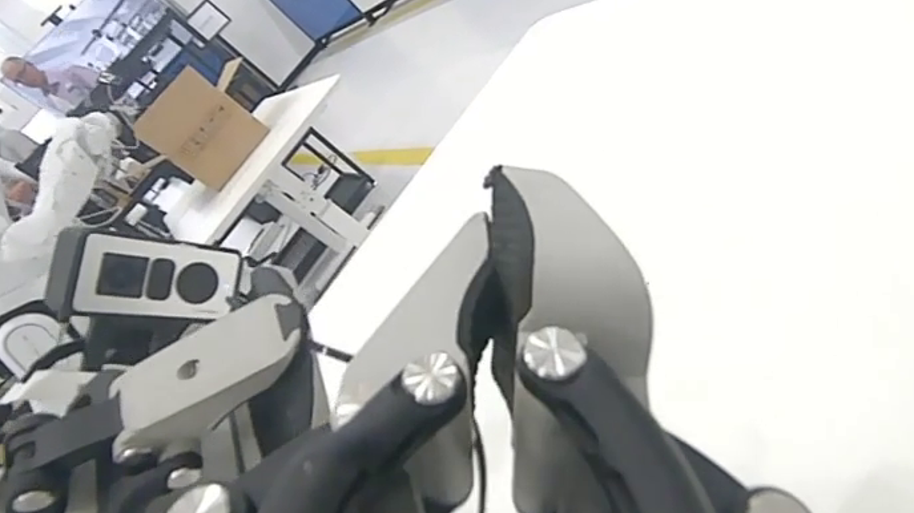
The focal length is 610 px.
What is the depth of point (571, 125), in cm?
49.9
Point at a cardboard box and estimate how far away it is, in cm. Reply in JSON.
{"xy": [196, 122], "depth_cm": 155.8}
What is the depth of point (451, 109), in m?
2.598
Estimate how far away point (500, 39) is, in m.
2.676
